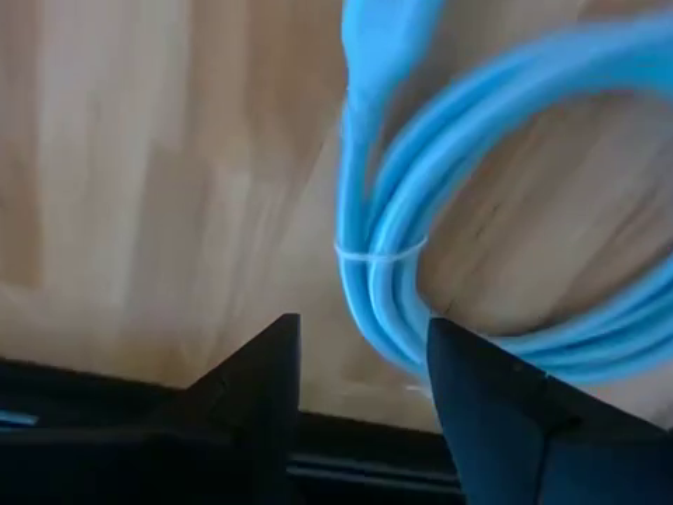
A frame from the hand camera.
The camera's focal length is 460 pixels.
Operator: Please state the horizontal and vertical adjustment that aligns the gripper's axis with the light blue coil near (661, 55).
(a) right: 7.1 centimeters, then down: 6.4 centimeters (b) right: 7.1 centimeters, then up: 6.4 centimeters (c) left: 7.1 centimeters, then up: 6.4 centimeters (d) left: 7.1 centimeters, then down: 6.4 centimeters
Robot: b
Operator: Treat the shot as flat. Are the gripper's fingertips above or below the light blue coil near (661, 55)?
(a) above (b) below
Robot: b
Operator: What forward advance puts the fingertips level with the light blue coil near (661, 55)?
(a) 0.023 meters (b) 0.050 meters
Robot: a
